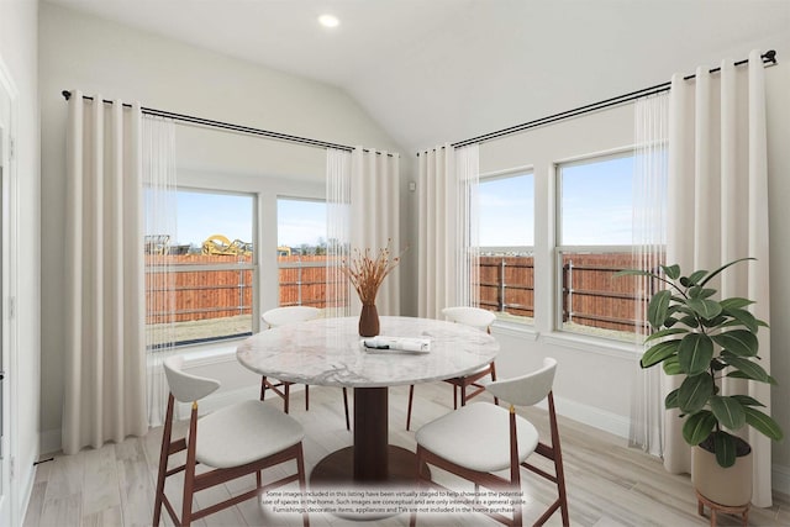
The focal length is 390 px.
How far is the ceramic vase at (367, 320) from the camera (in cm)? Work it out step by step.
Opposite edges: (369, 303), (369, 337)
Real size ~ 19.2 cm
Size in pixels = 337 - 303 = 34 px
Distance from the camera = focal length * real size / size in pixels = 390 * 19.2 / 34 = 220.2 cm
